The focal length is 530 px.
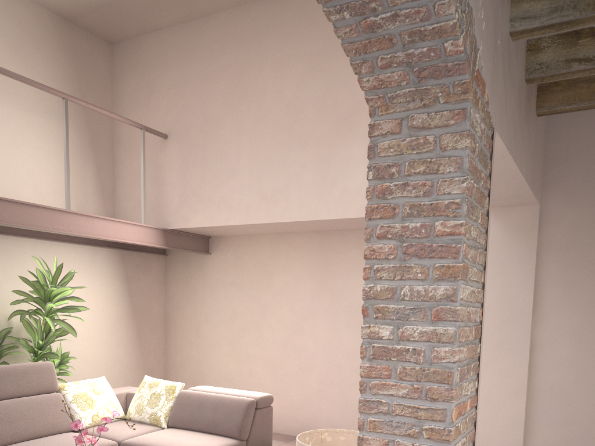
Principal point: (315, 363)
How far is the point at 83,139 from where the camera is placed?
5575 millimetres

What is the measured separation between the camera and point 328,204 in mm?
4722

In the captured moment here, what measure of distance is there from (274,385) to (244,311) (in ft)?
3.03

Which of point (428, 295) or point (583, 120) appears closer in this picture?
point (428, 295)

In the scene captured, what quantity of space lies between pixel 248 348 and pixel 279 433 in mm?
1045

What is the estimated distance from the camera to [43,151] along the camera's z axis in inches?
205

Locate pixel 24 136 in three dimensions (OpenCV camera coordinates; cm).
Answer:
(-277, -216, 502)

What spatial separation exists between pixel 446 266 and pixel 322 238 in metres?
3.72

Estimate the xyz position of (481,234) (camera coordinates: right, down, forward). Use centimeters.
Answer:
(69, -53, 218)

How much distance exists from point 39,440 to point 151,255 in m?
3.07

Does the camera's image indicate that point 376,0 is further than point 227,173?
No

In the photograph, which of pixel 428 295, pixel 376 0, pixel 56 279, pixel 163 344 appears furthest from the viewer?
pixel 163 344

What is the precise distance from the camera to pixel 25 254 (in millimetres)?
5012

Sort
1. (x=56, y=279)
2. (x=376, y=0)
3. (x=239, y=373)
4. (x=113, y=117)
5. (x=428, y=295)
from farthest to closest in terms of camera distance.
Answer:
1. (x=239, y=373)
2. (x=113, y=117)
3. (x=56, y=279)
4. (x=428, y=295)
5. (x=376, y=0)

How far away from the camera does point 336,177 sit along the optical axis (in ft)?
15.3

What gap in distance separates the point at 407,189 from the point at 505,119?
0.81 metres

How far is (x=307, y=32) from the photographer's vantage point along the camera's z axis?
4671 mm

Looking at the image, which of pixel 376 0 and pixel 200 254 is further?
pixel 200 254

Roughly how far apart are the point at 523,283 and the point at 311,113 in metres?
2.41

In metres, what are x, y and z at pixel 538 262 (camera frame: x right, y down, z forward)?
(1.67, -0.75, 3.94)

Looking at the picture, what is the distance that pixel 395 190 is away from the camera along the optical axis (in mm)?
2026

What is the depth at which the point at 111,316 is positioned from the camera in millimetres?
5945

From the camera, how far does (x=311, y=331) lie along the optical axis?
5692 mm
